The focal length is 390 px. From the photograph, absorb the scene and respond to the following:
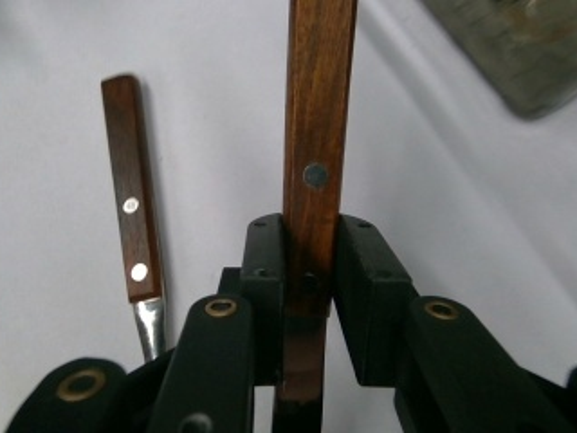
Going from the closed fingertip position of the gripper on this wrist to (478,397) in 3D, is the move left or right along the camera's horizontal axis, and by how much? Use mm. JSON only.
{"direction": "right", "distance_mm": 21}

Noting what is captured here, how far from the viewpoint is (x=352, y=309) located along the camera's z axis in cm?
7.9

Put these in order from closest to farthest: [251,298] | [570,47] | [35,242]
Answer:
1. [251,298]
2. [570,47]
3. [35,242]

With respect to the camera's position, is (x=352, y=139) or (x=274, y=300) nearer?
(x=274, y=300)

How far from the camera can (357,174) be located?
0.517ft

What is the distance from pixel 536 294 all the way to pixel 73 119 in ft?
0.657

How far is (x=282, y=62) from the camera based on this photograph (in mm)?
173

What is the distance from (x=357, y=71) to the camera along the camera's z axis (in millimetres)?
170

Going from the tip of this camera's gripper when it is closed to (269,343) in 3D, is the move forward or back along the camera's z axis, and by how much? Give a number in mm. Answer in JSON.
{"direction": "back", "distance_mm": 41}

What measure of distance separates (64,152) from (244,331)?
0.485ft

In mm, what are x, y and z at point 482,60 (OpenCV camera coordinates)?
(77, -62, 160)

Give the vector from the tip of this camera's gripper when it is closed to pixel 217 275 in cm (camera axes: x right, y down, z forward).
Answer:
(-3.0, 1.6, 3.7)

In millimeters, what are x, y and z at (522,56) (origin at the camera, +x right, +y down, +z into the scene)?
(83, -57, 143)

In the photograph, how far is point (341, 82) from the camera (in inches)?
3.04

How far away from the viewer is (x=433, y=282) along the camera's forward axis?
0.145m

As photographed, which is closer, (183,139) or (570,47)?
(570,47)

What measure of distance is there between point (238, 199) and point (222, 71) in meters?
0.061

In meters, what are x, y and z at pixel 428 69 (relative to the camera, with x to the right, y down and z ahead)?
(0.059, -0.062, 0.168)

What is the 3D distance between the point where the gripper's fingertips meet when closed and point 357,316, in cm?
4.0

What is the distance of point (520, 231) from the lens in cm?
14.9

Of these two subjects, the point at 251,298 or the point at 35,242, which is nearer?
the point at 251,298

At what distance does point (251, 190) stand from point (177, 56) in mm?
75

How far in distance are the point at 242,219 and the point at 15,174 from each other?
0.344 ft

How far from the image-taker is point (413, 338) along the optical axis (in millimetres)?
65

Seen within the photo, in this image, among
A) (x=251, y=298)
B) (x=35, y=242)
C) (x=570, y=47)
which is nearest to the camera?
(x=251, y=298)

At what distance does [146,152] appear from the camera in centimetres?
16.0

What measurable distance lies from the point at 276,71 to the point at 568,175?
123 mm
